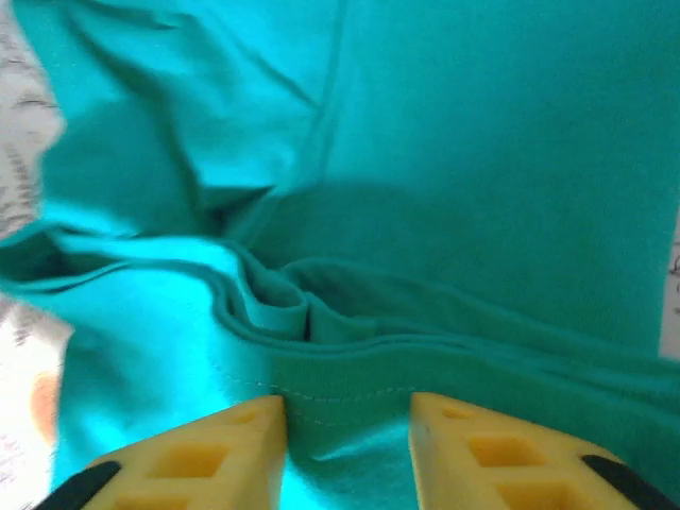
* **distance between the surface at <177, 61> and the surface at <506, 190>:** 11 cm
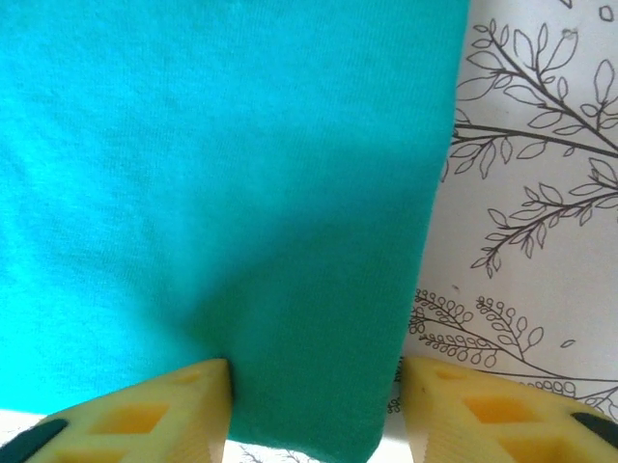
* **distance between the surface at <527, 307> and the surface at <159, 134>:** 9 cm
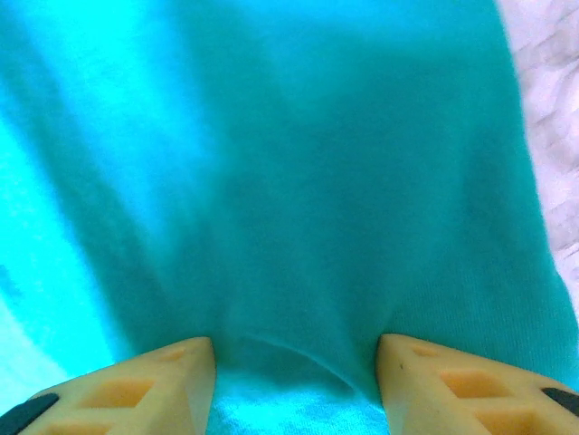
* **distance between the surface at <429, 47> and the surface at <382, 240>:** 4 cm
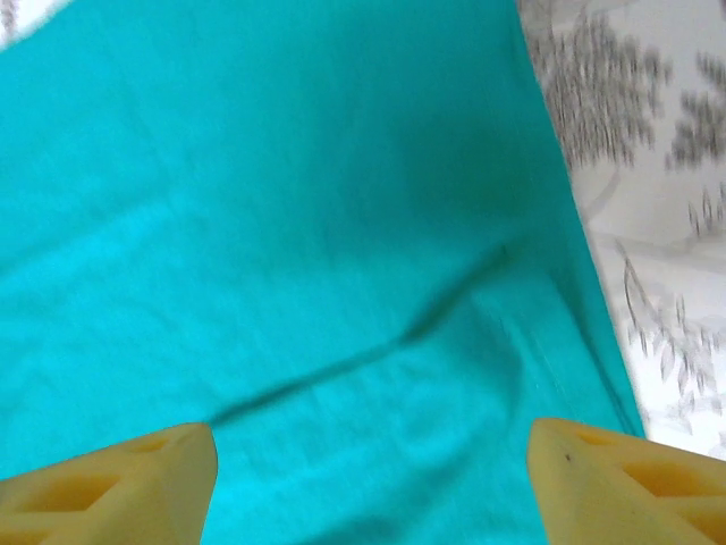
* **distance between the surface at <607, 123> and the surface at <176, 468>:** 15 cm
